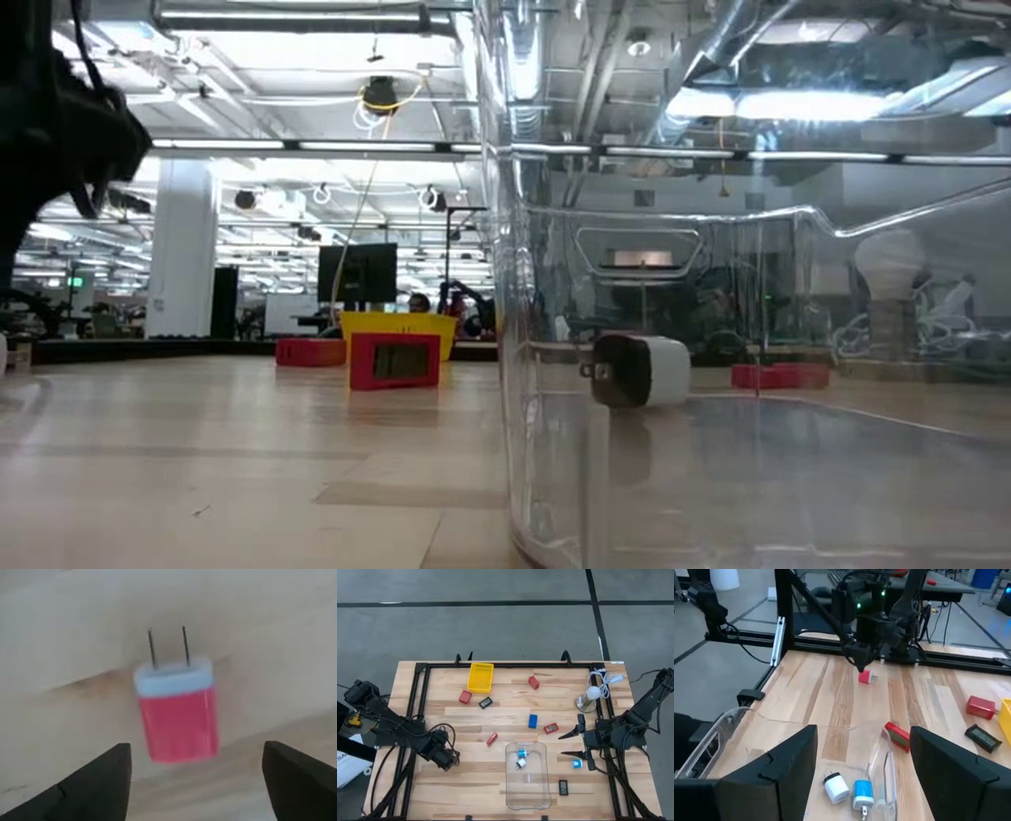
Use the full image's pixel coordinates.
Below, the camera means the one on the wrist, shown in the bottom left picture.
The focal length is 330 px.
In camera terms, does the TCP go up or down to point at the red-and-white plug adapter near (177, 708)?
up
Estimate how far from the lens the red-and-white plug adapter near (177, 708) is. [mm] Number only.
122
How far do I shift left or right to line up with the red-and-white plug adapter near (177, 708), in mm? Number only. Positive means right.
-8
